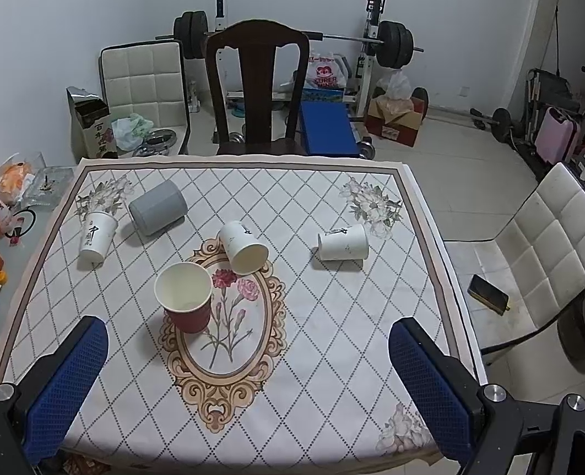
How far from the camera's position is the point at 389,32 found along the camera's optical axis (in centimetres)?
181.7

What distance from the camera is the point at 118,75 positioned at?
1.306 meters

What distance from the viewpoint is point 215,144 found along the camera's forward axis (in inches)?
82.36

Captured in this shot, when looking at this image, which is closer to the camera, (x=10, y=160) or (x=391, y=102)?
(x=10, y=160)

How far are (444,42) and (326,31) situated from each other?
0.992 m

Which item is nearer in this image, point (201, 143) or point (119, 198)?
point (119, 198)

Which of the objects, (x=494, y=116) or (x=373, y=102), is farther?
(x=494, y=116)

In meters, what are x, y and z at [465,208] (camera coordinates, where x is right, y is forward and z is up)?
(1.082, 1.916, 0.167)

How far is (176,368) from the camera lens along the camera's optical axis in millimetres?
504

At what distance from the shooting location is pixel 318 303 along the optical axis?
611 mm

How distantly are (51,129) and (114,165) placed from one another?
0.475m

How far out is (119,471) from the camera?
592mm

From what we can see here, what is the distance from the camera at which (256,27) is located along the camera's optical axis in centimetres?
114.7

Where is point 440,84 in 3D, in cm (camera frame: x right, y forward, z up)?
(131.0, 249.8, 127.1)

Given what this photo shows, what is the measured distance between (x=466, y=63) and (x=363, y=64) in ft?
3.436

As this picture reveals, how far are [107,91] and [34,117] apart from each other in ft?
1.869

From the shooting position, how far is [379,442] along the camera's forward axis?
45.2 cm

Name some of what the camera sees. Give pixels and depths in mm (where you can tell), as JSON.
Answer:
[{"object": "red paper cup", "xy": [185, 293], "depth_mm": 502}, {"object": "white cup", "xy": [243, 246], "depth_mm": 594}, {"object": "grey cup", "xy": [158, 208], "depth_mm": 640}, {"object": "table", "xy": [305, 377], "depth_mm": 518}, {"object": "white chair", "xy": [542, 256]}, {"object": "dark wooden chair", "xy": [257, 86], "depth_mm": 1302}]
